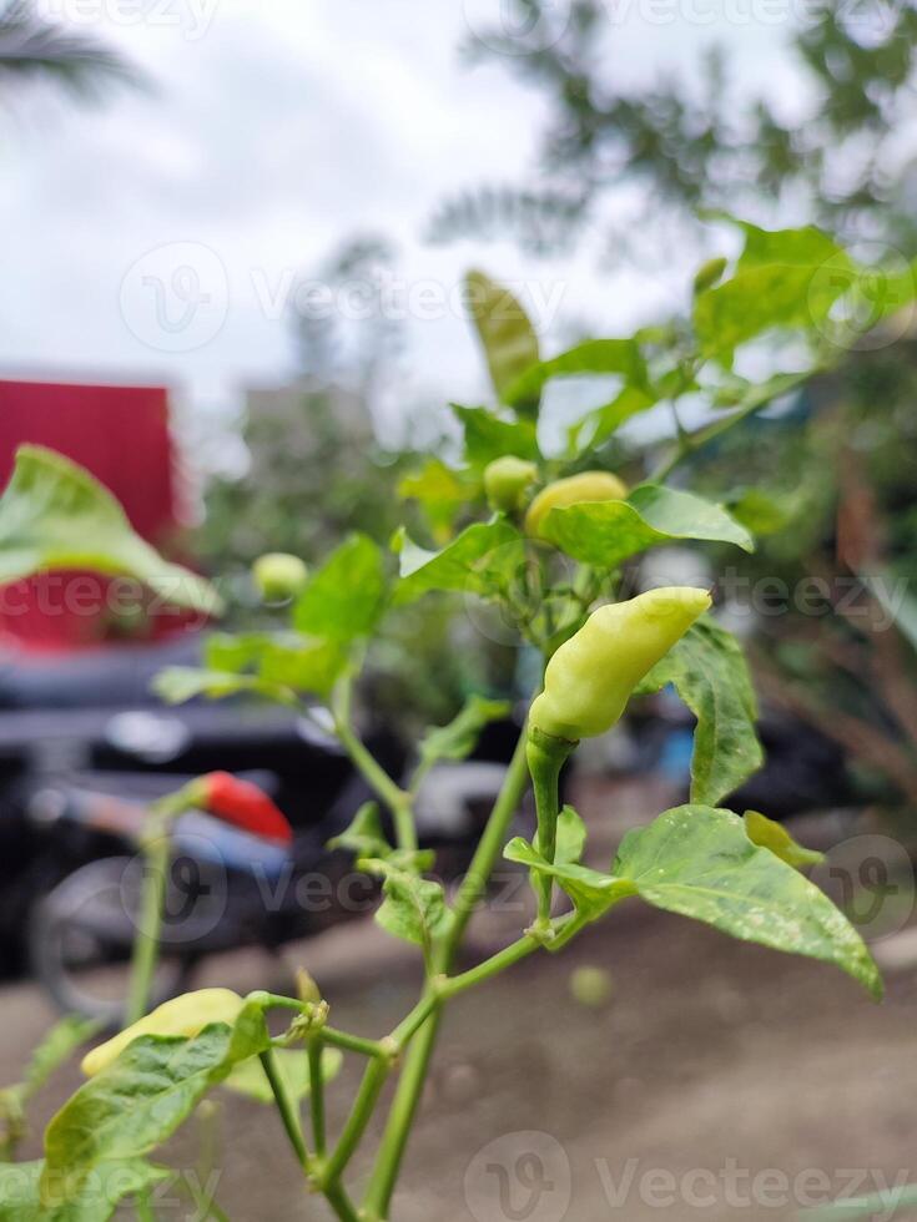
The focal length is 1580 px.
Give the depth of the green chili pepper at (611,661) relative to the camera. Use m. 0.231 m.
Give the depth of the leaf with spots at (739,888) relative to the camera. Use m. 0.215 m.
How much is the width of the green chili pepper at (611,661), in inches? 0.5 in.
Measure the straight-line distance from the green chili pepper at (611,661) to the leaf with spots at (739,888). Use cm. 3.8 cm.
